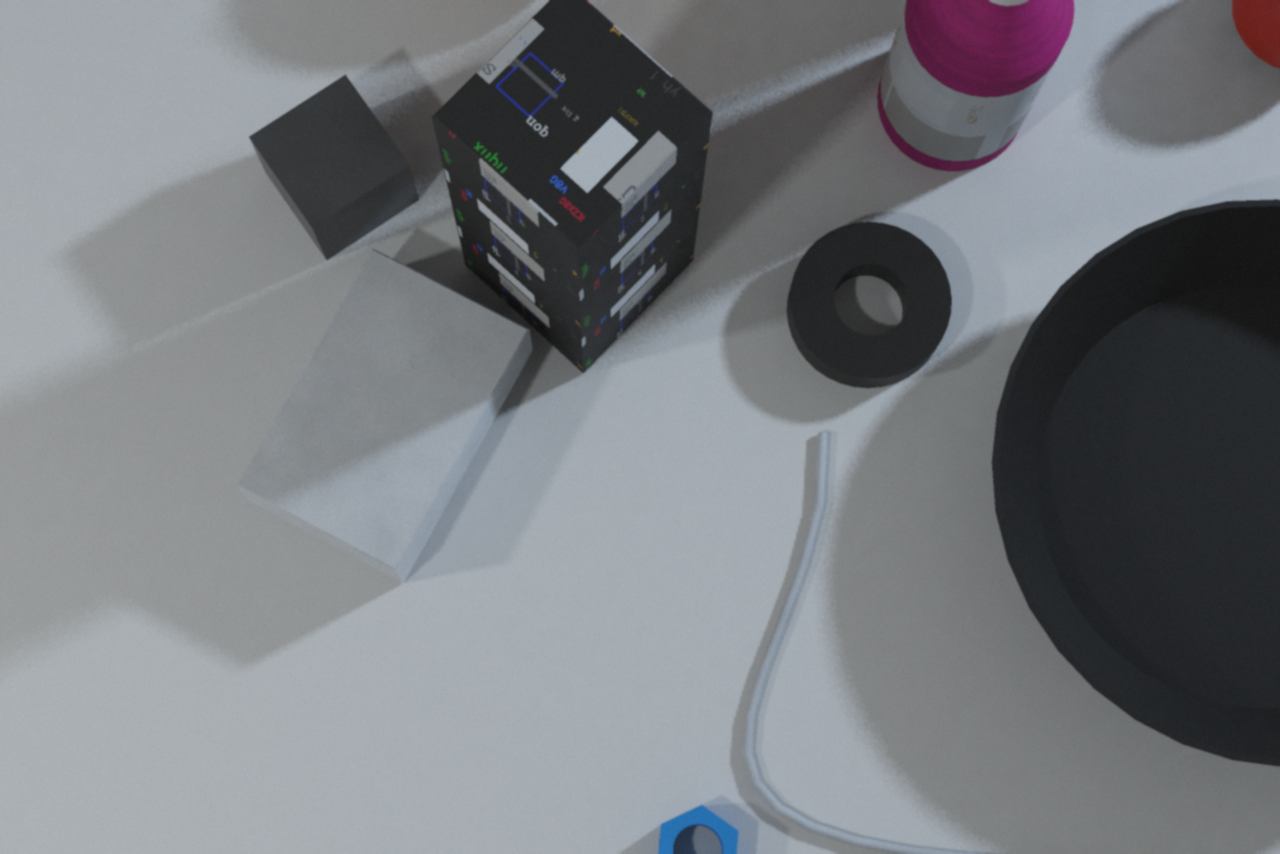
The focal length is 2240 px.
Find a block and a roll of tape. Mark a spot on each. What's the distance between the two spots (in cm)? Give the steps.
Block: pixel (335, 167), depth ~ 94.8 cm
Roll of tape: pixel (885, 263), depth ~ 97.4 cm
Offset across the image ~ 23.9 cm
Depth offset = 97.4 - 94.8 = 2.6 cm
Distance = sqrt(offset across the image**2 + depth offset**2) = sqrt(23.9**2 + 2.6**2) = 24.0 cm
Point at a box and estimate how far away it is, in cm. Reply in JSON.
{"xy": [575, 176], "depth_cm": 79.7}
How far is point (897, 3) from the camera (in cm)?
101.9
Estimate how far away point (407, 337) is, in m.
0.94
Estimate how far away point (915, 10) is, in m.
0.90
